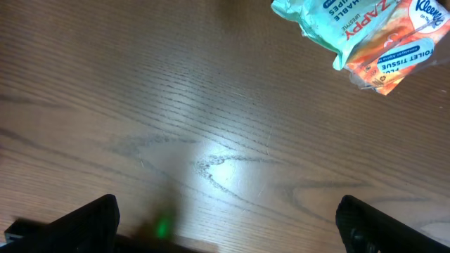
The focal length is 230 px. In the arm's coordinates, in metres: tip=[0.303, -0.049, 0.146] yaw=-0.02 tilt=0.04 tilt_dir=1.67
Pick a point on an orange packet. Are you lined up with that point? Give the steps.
Orange packet: pixel (399, 48)
Going straight down, the gripper lands at: (227, 97)
Error right in the picture ≈ 0.139 m
Error up in the picture ≈ 0.056 m
Picture right, in the arm's axes = (cos(yaw), sin(yaw)) = (cos(-0.02), sin(-0.02)) = (1.000, -0.020)
Picture up, in the arm's axes = (-sin(yaw), cos(yaw)) = (0.020, 1.000)
Move = error right * picture right + error up * picture up = 0.139 * (1.000, -0.020) + 0.056 * (0.020, 1.000) = (0.140, 0.053) m
Goal = tip + move = (0.303, -0.049) + (0.140, 0.053) = (0.443, 0.004) m
Length of the move = sqrt(0.140^2 + 0.053^2) = 0.150 m
Lined up (within 0.02 m)? 0.150 >= 0.02, so no
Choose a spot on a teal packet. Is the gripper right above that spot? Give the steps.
Teal packet: pixel (338, 22)
Going straight down, the gripper lands at: (227, 97)
Error right in the picture ≈ 0.083 m
Error up in the picture ≈ 0.074 m
Picture right, in the arm's axes = (cos(yaw), sin(yaw)) = (cos(-0.02), sin(-0.02)) = (1.000, -0.020)
Picture up, in the arm's axes = (-sin(yaw), cos(yaw)) = (0.020, 1.000)
Move = error right * picture right + error up * picture up = 0.083 * (1.000, -0.020) + 0.074 * (0.020, 1.000) = (0.084, 0.072) m
Goal = tip + move = (0.303, -0.049) + (0.084, 0.072) = (0.387, 0.023) m
Length of the move = sqrt(0.084^2 + 0.072^2) = 0.111 m
Lined up (within 0.02 m)? 0.111 >= 0.02, so no
